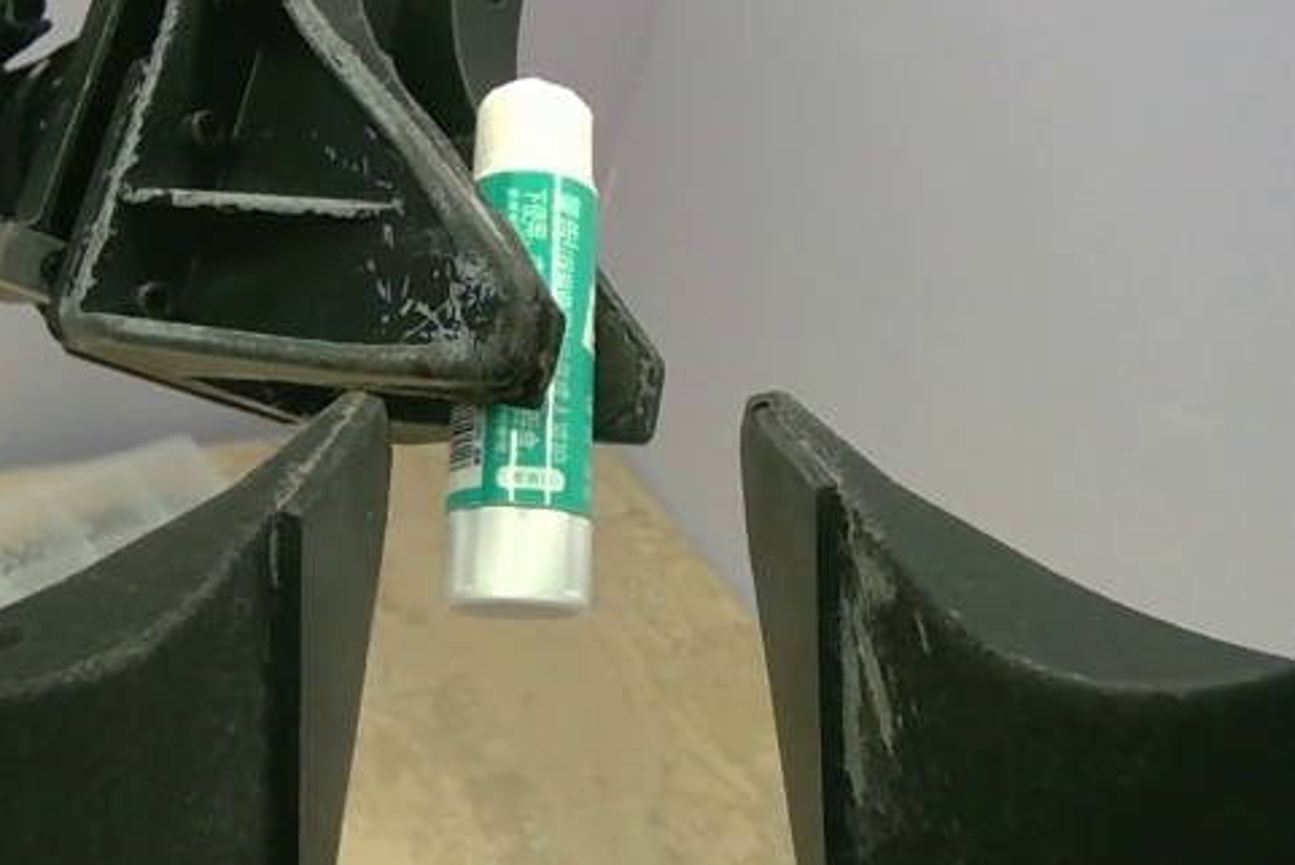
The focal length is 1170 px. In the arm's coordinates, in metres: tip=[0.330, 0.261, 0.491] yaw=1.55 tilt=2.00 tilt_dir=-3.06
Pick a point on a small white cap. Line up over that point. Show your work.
Small white cap: pixel (512, 545)
Where the gripper would land: (561, 509)
Offset right in the image ≈ -0.005 m
Offset up in the image ≈ -0.003 m
Image right, in the arm's axes = (cos(yaw), sin(yaw)) = (cos(1.55), sin(1.55)) = (0.021, 1.000)
Image up, in the arm's axes = (-sin(yaw), cos(yaw)) = (-1.000, 0.021)
Move = offset right × image right + offset up × image up = -0.005 × (0.021, 1.000) + (-0.003) × (-1.000, 0.021) = (0.003, -0.005) m
Target = tip + move = (0.330, 0.261) + (0.003, -0.005) = (0.333, 0.256) m
Length of the move = √(0.003² + (-0.005)²) = 0.006 m
Already lined up (within 0.02 m)? 0.006 < 0.02, so yes
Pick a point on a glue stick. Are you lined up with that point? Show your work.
Glue stick: pixel (520, 451)
Where the gripper would land: (561, 509)
Offset right in the image ≈ -0.006 m
Offset up in the image ≈ 0.004 m
Image right, in the arm's axes = (cos(yaw), sin(yaw)) = (cos(1.55), sin(1.55)) = (0.021, 1.000)
Image up, in the arm's axes = (-sin(yaw), cos(yaw)) = (-1.000, 0.021)
Move = offset right × image right + offset up × image up = -0.006 × (0.021, 1.000) + 0.004 × (-1.000, 0.021) = (-0.004, -0.006) m
Target = tip + move = (0.330, 0.261) + (-0.004, -0.006) = (0.326, 0.255) m
Length of the move = √((-0.004)² + (-0.006)²) = 0.007 m
Lined up (within 0.02 m)? 0.007 < 0.02, so yes
